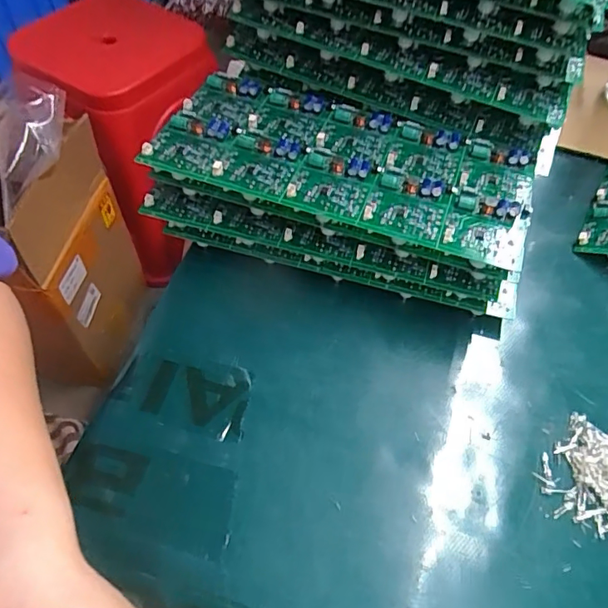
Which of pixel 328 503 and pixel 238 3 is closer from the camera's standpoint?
pixel 328 503

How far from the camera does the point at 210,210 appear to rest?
0.32 m

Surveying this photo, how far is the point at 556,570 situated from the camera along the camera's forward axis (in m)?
0.23

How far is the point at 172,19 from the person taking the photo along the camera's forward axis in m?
1.09

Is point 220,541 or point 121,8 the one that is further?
point 121,8

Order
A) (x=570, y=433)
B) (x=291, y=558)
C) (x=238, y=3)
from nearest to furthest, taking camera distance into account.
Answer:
(x=291, y=558)
(x=570, y=433)
(x=238, y=3)

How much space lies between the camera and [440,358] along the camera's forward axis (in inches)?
11.57

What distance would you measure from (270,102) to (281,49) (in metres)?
0.04

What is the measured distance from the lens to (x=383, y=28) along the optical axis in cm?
32.2

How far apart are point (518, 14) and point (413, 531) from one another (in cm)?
29.6

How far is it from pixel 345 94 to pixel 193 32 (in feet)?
2.83

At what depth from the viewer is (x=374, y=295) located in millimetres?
316

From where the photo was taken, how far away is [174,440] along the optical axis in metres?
0.26

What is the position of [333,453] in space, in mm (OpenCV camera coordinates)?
(16, 81, 264)

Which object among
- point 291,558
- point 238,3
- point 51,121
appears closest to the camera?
point 291,558

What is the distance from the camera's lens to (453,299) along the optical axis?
0.989ft

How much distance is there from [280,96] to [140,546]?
11.29 inches

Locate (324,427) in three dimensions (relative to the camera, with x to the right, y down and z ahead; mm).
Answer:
(12, 69, 272)

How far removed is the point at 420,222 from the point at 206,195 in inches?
5.24

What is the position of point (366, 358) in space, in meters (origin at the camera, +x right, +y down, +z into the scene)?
(0.038, 0.033, 0.295)

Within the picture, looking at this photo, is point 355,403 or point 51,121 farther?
point 51,121

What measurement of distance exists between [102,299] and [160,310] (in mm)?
736

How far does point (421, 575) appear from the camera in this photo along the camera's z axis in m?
0.23
